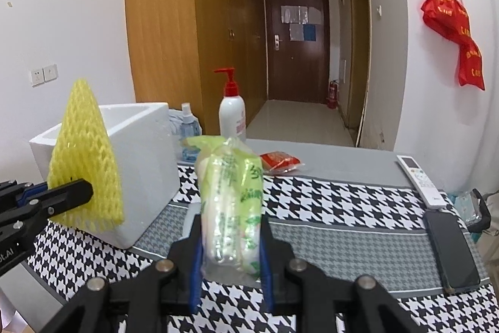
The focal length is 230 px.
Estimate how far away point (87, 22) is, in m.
1.068
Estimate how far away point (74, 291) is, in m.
0.218
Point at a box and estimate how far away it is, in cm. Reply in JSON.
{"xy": [138, 128], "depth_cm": 29.0}
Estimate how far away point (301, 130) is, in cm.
262.6
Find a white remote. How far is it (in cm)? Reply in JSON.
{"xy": [423, 185], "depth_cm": 33.3}
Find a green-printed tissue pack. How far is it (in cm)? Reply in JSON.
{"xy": [228, 171], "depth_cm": 11.7}
